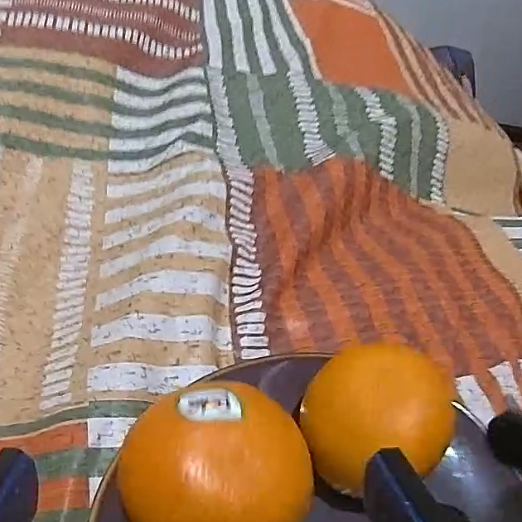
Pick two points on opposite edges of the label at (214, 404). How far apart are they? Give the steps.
True size ~ 2.0 cm
Opposite edges: (177, 404), (240, 404)
Size in pixels = 240 - 177 = 63 px
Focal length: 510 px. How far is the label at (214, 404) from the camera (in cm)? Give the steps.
Depth = focal length * true size / size in pixels = 510 * 2.0 / 63 = 16.2 cm
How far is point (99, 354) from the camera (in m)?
0.22
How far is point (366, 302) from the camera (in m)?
0.26
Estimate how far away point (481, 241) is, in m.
0.31
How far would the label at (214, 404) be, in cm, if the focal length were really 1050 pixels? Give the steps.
Depth = focal length * true size / size in pixels = 1050 * 2.0 / 63 = 33.3 cm
